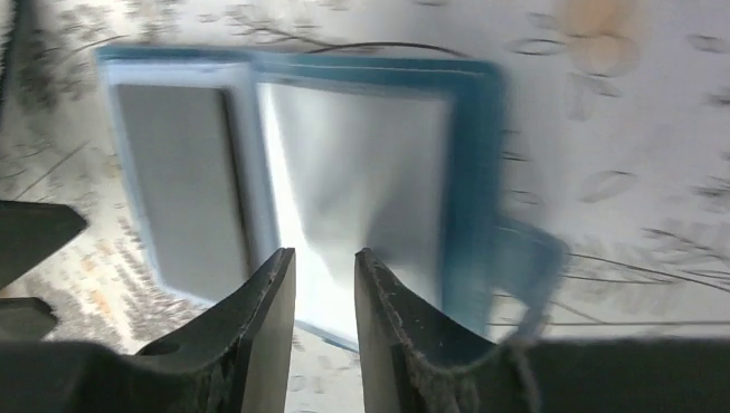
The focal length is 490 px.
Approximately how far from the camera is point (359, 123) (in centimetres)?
13.7

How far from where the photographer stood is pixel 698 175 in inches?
4.09

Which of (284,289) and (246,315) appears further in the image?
(284,289)

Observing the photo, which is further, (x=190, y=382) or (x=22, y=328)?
(x=22, y=328)

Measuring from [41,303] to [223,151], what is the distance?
2.97 inches

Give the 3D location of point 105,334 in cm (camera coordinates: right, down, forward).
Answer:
(-17.0, 8.4, 30.4)

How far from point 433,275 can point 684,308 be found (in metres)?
0.061

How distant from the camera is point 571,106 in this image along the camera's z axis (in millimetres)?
110

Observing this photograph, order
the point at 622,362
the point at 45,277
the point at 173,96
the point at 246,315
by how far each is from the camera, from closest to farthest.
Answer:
the point at 622,362 < the point at 246,315 < the point at 173,96 < the point at 45,277

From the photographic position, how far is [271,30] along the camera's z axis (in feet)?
0.467

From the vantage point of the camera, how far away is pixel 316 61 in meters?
0.138

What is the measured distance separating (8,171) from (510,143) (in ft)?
1.016

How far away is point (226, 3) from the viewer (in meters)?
0.147

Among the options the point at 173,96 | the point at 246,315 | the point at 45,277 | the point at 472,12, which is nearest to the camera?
the point at 246,315

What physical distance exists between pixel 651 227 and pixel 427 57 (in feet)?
0.212

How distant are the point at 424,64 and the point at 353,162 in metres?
0.035

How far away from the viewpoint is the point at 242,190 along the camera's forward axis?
0.163m

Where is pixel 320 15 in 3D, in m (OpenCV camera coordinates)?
(-0.013, -0.053, 0.132)

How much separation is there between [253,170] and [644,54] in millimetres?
111

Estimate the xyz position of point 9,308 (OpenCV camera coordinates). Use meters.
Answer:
(-0.109, 0.031, 0.139)

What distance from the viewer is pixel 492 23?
4.38 inches

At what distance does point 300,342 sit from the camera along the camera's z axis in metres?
0.197
